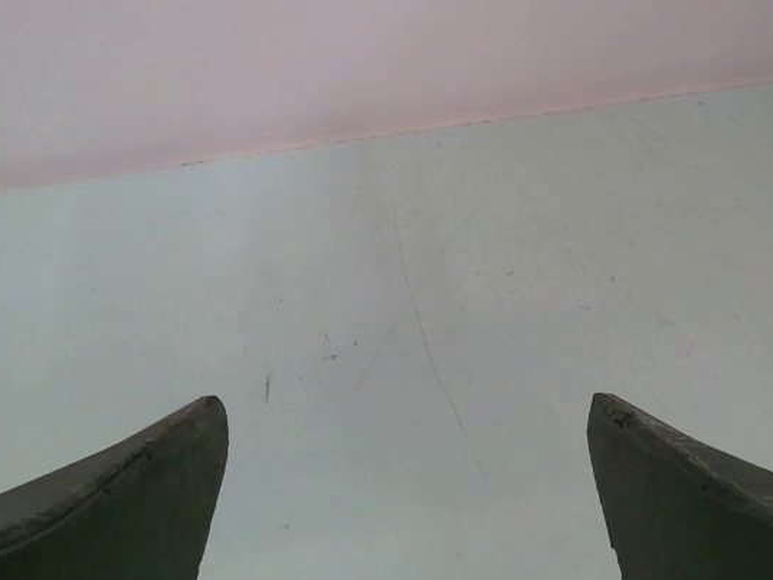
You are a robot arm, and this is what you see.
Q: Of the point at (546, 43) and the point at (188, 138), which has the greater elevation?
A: It's the point at (546, 43).
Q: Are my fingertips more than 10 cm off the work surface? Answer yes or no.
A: Yes.
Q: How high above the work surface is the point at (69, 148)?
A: It's 3.2 cm up.
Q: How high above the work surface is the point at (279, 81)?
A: It's 6.7 cm up.
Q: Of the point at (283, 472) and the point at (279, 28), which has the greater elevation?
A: It's the point at (279, 28).
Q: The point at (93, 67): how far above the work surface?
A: It's 10.2 cm up.
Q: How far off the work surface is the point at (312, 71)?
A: It's 7.1 cm up.
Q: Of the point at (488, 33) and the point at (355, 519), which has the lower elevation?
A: The point at (355, 519) is lower.
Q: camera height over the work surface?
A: It's 35.2 cm up.
